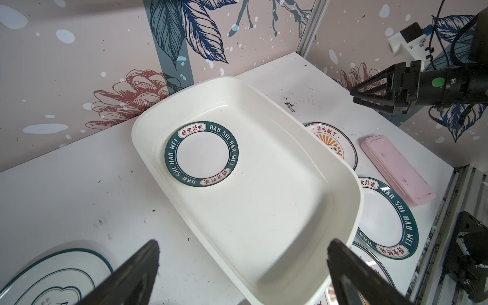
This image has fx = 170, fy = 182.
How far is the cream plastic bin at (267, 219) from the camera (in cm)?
36.1
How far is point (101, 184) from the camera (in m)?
0.378
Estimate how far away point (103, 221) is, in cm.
34.2
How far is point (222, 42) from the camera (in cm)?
54.0
